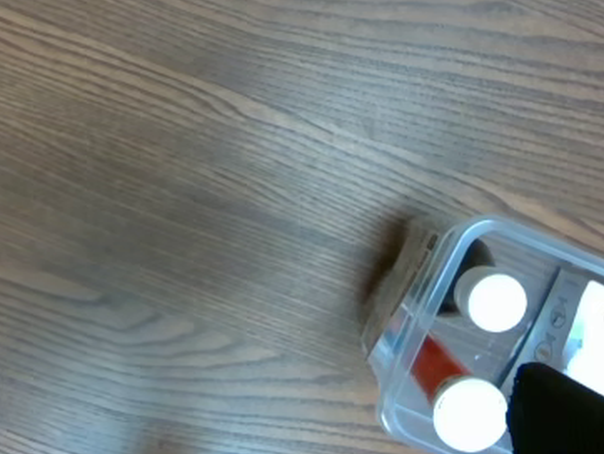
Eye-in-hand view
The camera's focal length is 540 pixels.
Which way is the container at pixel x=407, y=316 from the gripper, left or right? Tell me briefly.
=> My answer: right.
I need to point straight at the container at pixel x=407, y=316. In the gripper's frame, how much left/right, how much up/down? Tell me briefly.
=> The gripper should go 8.6cm to the right and 11.8cm down.
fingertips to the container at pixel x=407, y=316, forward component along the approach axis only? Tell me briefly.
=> About 16.3cm, forward only.
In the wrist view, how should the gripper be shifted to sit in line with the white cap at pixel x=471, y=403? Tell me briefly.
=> Go 10.1cm to the right and 12.2cm down.
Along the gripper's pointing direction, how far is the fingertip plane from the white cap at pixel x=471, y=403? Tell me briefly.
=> Close to 10.7cm.
